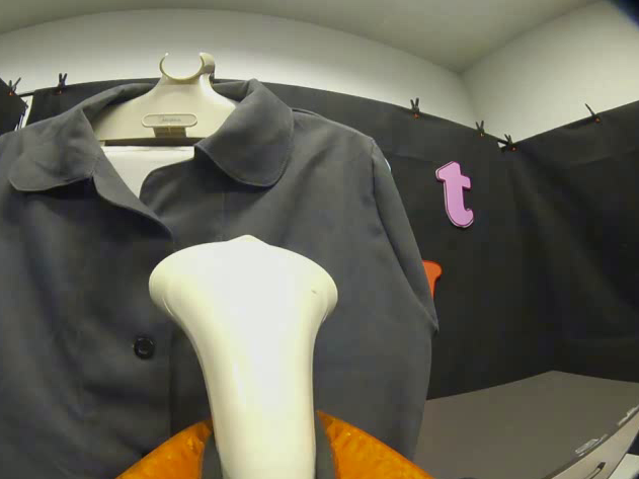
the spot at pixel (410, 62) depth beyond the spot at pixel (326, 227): 1786 mm
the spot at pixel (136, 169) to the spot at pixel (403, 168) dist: 1112 mm
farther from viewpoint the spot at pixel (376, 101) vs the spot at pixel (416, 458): the spot at pixel (376, 101)
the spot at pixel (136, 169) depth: 234 mm
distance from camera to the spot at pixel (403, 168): 1213 mm
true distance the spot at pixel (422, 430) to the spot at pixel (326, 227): 340 mm
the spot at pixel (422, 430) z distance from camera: 359 mm
